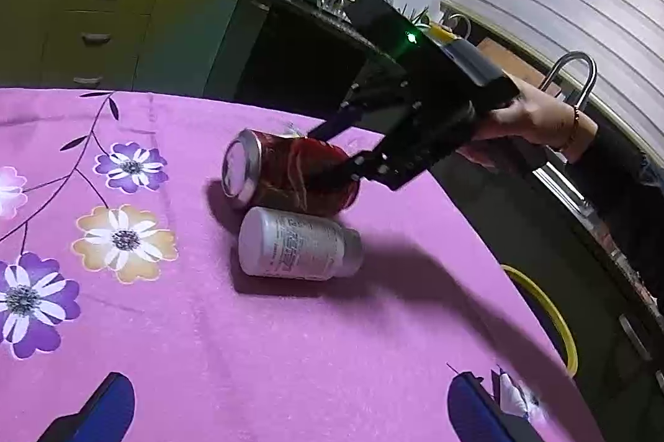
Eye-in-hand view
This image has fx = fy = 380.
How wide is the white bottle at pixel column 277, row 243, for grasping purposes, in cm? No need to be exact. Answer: It's about 4 cm across.
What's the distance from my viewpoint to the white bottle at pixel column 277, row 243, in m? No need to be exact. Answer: It's 0.25 m away.
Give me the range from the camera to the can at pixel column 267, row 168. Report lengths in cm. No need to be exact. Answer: About 28 cm from the camera.
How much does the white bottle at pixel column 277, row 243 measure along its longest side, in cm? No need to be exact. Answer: Around 9 cm long.
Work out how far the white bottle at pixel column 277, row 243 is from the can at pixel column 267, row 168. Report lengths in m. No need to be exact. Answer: About 0.07 m.
